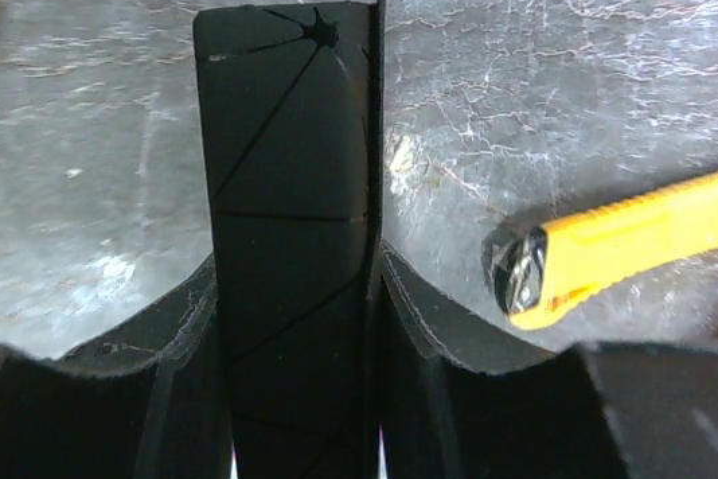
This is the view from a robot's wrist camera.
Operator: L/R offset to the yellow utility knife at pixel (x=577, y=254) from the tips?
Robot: right 83 mm
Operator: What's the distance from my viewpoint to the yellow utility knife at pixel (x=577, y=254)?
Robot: roughly 162 mm
